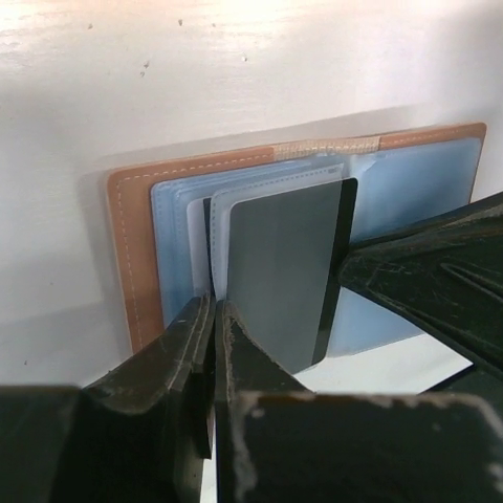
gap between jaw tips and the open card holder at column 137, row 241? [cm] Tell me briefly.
It measures 3.5 cm.
